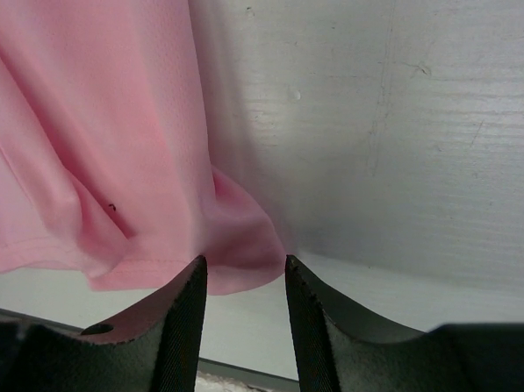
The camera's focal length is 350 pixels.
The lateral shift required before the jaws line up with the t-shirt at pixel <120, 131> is 0.055 meters to the left.
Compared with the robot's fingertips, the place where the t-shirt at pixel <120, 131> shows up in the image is higher.
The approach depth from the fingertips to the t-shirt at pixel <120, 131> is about 0.042 meters.
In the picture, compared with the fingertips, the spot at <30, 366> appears lower.
